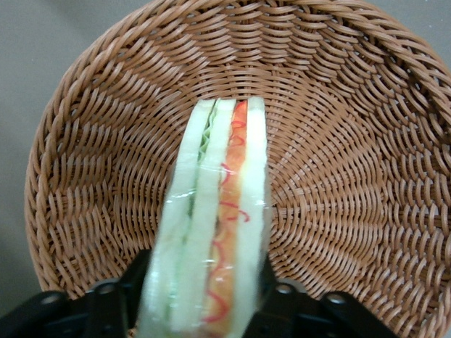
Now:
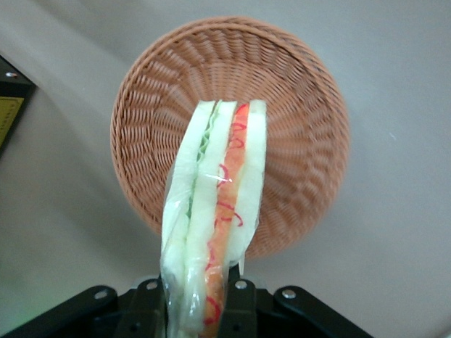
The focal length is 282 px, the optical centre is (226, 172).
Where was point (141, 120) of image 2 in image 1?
[98, 144]
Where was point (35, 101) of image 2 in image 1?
out of view
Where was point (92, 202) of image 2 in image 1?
out of view
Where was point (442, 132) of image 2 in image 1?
out of view
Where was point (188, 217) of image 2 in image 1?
moved
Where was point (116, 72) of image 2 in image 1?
[62, 49]
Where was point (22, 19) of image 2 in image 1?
out of view
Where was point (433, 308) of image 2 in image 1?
out of view
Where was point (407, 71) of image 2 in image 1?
out of view
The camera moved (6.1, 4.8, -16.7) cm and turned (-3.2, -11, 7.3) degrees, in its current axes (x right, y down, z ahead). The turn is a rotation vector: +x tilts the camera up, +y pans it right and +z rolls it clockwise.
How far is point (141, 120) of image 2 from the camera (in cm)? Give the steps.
Match in image 1: (98, 144)
Lens distortion: small
With the camera's turn undone = (98, 144) rotated by (3.2, 11, -7.3) degrees = (155, 143)
Shift in y = 143 - 120 = 23 px
Pixels from centre = 143 - 172 = -29 px
Depth = (focal length · move down - pixels from centre · move ahead) / shift = (282 · 4.8 - (-29) · (-16.7)) / 23 = (1353.6 - 484.3) / 23 = 869.3 / 23 = 37.8 cm
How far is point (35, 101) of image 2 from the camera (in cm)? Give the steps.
Match in image 1: out of view, so can't triangulate
Estimated depth ≈ 43.5 cm
